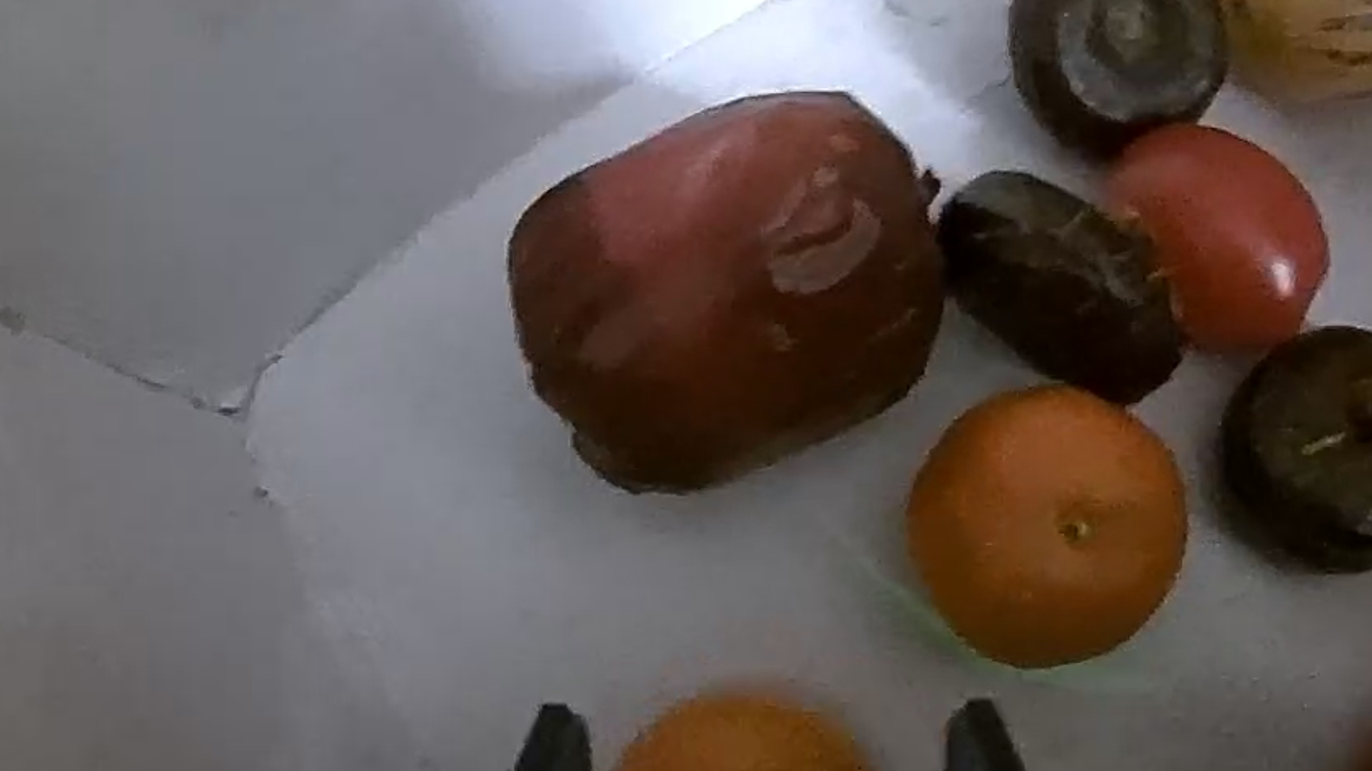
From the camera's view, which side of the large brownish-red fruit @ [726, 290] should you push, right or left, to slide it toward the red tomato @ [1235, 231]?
left
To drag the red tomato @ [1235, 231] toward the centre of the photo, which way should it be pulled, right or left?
left
